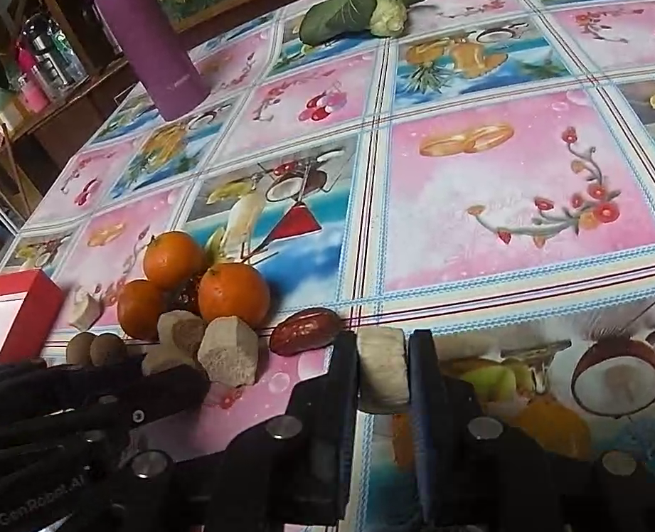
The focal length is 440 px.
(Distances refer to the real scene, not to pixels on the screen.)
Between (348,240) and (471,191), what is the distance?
0.215 ft

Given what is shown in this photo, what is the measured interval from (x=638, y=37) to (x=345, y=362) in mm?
329

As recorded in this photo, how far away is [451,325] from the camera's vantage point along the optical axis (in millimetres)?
162

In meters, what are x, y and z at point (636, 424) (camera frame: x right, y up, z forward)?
(0.095, -0.053, 0.107)

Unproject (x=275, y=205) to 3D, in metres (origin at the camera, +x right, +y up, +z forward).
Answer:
(-0.031, 0.036, 0.261)

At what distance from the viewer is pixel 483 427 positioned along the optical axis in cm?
7.3

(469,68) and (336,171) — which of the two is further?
(469,68)

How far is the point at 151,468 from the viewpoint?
6.6 centimetres

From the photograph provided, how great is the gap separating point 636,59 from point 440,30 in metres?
0.189

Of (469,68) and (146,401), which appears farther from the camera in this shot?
(469,68)

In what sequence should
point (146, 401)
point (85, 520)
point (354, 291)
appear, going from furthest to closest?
point (354, 291), point (146, 401), point (85, 520)

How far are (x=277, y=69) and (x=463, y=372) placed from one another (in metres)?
0.399

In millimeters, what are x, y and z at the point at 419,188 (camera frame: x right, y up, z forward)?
(47, 40, 220)

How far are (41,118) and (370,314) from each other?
183.0cm

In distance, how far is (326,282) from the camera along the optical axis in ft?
0.669

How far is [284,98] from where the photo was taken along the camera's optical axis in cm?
37.3

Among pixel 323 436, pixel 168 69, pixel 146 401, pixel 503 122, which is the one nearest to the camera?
pixel 323 436

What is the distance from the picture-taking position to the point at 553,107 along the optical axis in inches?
8.58

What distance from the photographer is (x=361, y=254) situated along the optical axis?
0.676ft

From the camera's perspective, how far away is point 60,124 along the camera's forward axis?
142.9 centimetres

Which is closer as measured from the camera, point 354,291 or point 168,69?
point 354,291

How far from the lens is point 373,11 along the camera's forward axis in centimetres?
36.5

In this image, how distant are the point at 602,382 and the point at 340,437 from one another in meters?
0.098
